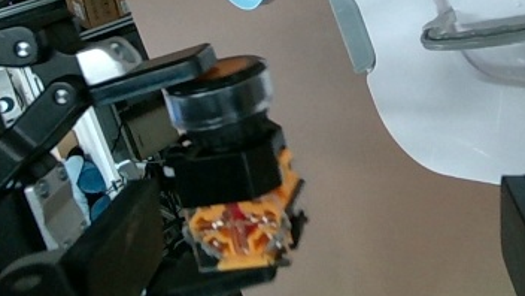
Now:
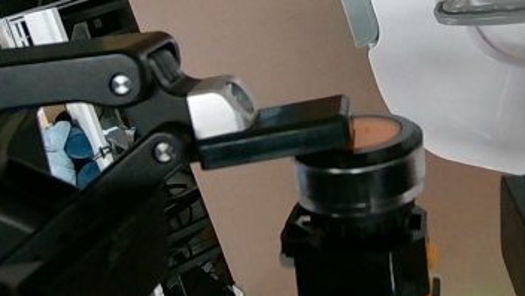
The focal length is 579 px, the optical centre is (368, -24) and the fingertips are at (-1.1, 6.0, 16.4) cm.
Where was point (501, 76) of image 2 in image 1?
[489, 96]
